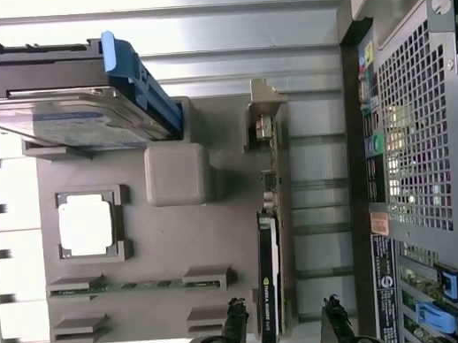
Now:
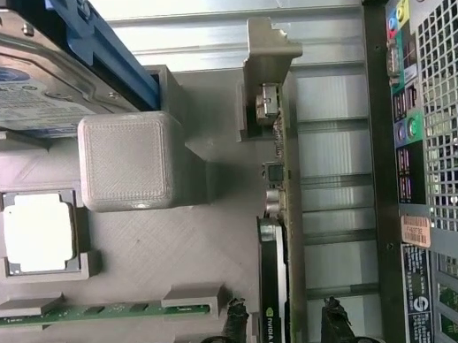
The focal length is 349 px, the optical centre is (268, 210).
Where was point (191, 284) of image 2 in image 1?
[204, 266]
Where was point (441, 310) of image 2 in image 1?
[402, 286]
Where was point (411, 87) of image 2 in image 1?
[375, 112]
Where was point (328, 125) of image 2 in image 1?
[314, 139]
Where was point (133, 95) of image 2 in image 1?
[167, 123]
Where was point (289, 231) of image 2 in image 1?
[280, 222]
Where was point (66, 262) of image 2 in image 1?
[107, 248]
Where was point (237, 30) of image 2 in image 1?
[239, 64]
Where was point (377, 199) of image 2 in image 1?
[351, 198]
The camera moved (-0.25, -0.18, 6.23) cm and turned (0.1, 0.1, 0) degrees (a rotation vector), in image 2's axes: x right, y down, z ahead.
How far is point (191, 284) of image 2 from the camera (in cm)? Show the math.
In image 1: (204, 266)
Lens distortion: small
With the camera's turn undone = (204, 266) rotated by (-0.1, -0.1, 0) degrees = (203, 267)
Disparity in y = 267 − 284 = -17 px
Pixels from centre = 267 − 210 = 57 px
Depth = (focal length × move down − pixels from centre × move ahead) ÷ disparity = (349 × (-0.18) − 57 × 6.23) ÷ (-17) = (-62.82 − 355.11) ÷ (-17) = -417.93 ÷ (-17) = 24.6 cm
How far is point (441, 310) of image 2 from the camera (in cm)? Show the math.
In image 1: (402, 286)
Lens distortion: small
With the camera's turn undone = (402, 286) rotated by (-0.1, -0.1, 0) degrees = (401, 287)
Disparity in x = 401 − 441 = -40 px
Pixels from centre = 401 − 268 = 133 px
Depth = (focal length × move right − pixels from centre × move ahead) ÷ disparity = (349 × (-0.25) − 133 × 6.23) ÷ (-40) = (-87.25 − 828.59) ÷ (-40) = -915.84 ÷ (-40) = 22.9 cm
